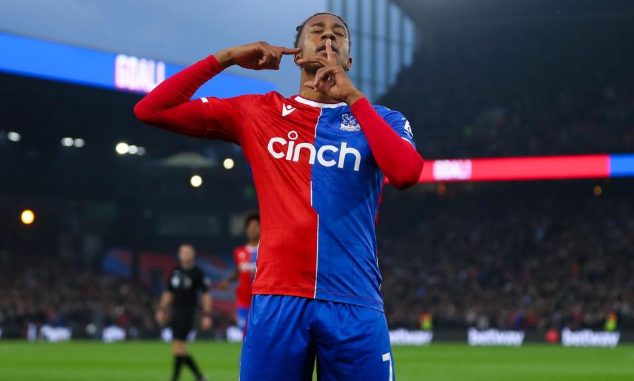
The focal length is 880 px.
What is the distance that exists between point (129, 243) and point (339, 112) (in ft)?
119

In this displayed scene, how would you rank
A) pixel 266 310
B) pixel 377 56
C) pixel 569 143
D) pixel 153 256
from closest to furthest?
pixel 266 310 → pixel 569 143 → pixel 153 256 → pixel 377 56

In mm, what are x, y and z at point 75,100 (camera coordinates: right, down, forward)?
(-7904, -2952, 28875)

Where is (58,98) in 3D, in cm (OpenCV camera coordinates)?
(-837, -296, 2855)

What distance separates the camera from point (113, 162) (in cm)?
3594

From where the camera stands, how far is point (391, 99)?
48000mm

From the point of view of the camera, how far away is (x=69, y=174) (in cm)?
3456

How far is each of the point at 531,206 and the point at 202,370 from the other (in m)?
24.0

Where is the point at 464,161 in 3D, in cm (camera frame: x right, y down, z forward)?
(528, -103, 3153)

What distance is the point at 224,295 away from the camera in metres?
38.9

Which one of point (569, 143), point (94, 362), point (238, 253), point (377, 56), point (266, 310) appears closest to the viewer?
point (266, 310)

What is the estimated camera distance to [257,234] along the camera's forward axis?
38.7ft

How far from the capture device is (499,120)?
125 feet

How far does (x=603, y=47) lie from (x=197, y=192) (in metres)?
19.3

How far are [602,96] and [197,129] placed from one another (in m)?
35.4

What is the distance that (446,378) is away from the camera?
13.8 m

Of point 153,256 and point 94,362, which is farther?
point 153,256

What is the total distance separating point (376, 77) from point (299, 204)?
48574mm

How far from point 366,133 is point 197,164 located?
103 ft

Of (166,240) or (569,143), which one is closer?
(569,143)

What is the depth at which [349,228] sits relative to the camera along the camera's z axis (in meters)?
3.19

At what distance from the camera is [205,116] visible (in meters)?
3.50

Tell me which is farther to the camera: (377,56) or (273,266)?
(377,56)
